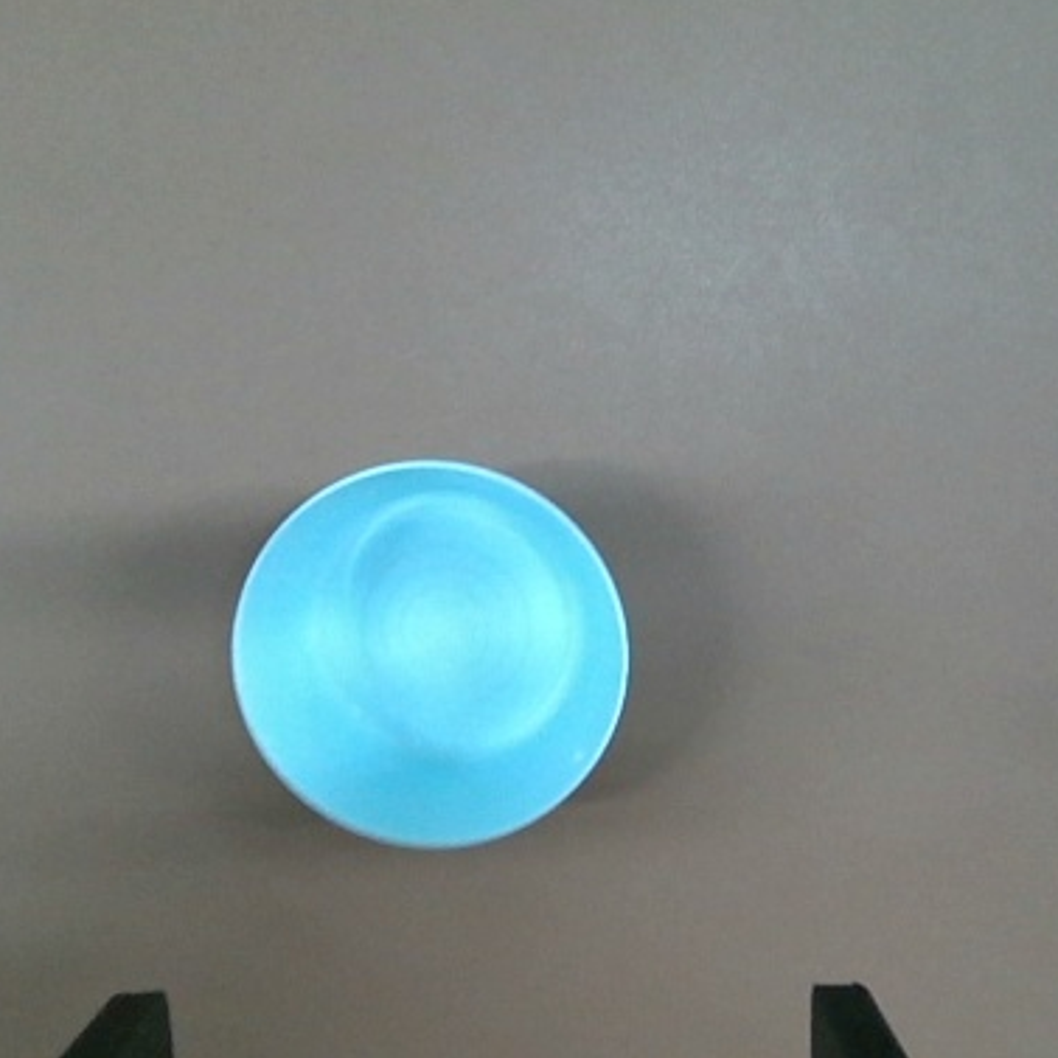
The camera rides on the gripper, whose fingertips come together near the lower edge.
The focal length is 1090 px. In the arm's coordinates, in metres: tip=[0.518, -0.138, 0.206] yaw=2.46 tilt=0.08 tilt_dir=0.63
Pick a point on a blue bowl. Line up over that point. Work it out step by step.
Blue bowl: pixel (430, 627)
Going straight down, the gripper lands at: (540, 671)
Gap right in the picture ≈ -0.037 m
Gap up in the picture ≈ 0.016 m
Picture right, in the arm's axes = (cos(yaw), sin(yaw)) = (cos(2.46), sin(2.46)) = (-0.777, 0.630)
Picture up, in the arm's axes = (-sin(yaw), cos(yaw)) = (-0.630, -0.777)
Move = gap right × picture right + gap up × picture up = -0.037 × (-0.777, 0.630) + 0.016 × (-0.630, -0.777) = (0.019, -0.036) m
New position = tip + move = (0.518, -0.138) + (0.019, -0.036) = (0.537, -0.174) m
Length of the move = √(0.019² + (-0.036)²) = 0.041 m
Lined up already (within 0.02 m)? 0.041 ≥ 0.02, so no
